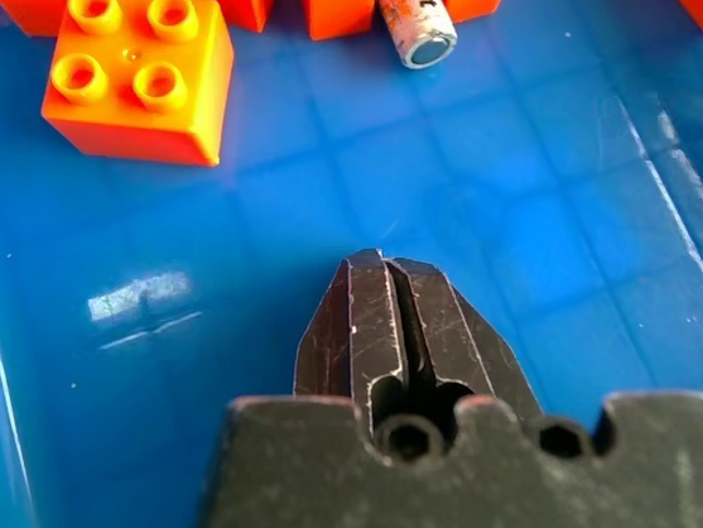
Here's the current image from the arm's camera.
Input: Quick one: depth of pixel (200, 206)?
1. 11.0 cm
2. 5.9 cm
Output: 1.
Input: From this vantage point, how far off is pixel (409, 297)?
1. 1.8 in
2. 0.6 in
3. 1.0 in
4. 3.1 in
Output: 4.
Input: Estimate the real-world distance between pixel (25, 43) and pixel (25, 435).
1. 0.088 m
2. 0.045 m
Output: 1.
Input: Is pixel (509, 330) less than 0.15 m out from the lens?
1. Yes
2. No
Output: 1.
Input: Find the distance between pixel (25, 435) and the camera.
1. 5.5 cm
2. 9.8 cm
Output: 2.
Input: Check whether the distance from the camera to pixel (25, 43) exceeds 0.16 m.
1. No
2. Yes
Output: 1.
